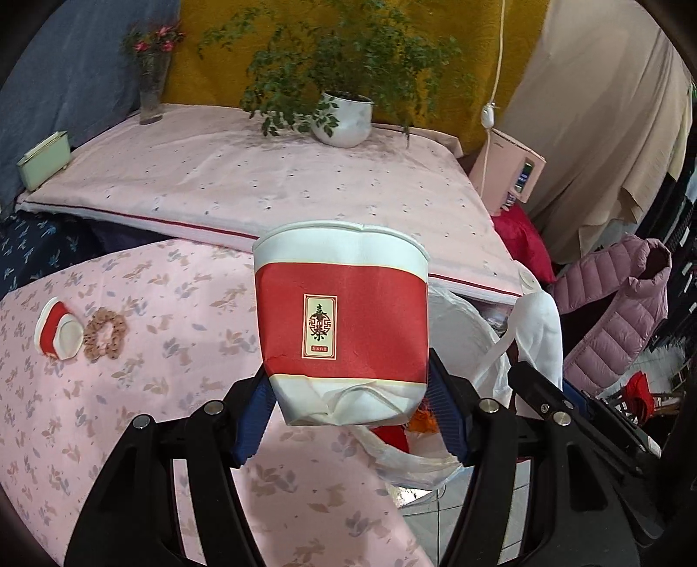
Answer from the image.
With fake shallow focus locked on the nearest part of the scene, which of the crushed paper cup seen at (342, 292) or the potted plant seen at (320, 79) would look softer? The potted plant
Moving your eyes upward from the bottom of the picture, which do you hit first: the potted plant or the crushed paper cup? The crushed paper cup
